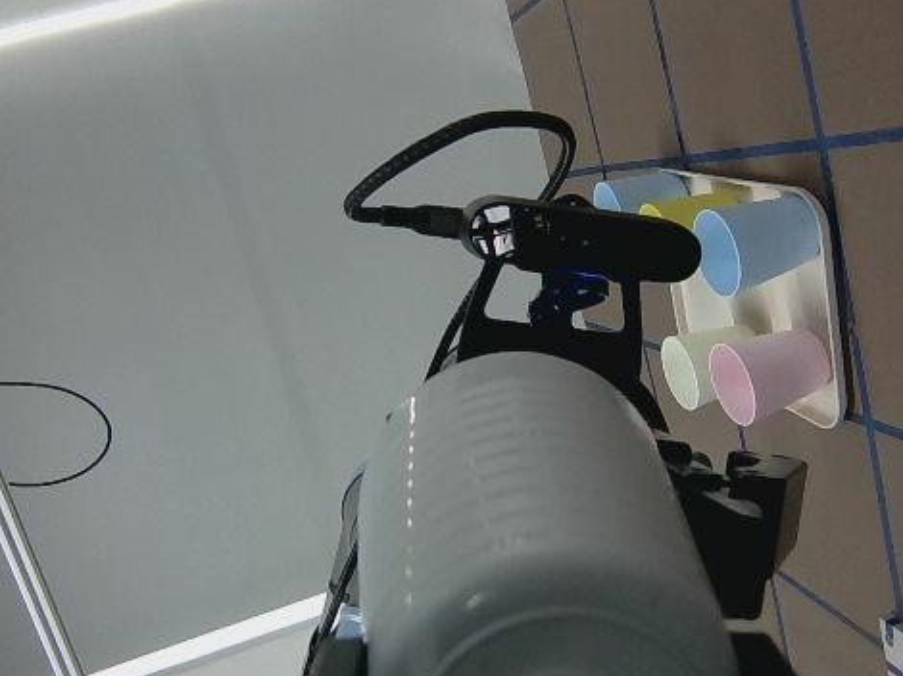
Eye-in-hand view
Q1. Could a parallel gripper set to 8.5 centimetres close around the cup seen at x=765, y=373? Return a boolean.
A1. True

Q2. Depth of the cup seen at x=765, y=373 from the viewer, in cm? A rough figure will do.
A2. Its depth is about 76 centimetres.

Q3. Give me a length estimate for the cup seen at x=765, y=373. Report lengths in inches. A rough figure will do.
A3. 4 inches end to end.

